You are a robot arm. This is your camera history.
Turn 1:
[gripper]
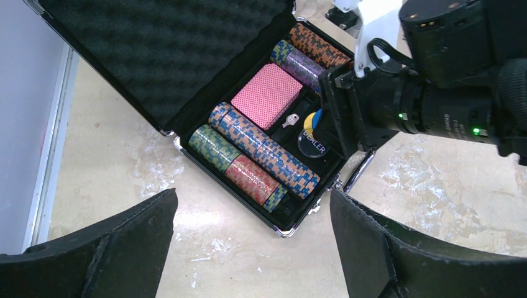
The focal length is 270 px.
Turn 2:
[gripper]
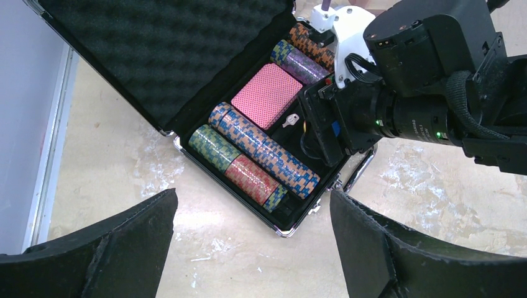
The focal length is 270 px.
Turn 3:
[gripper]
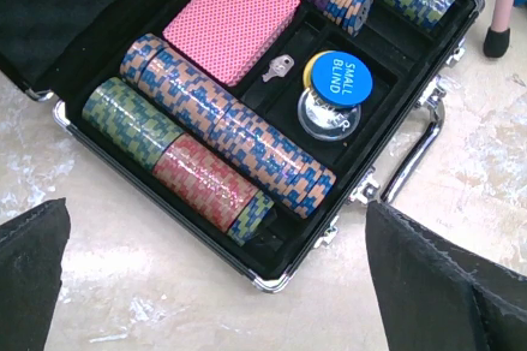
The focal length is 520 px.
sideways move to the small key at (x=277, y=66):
4 cm to the right
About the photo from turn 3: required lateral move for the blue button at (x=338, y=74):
right
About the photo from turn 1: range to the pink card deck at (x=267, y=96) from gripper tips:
28 cm
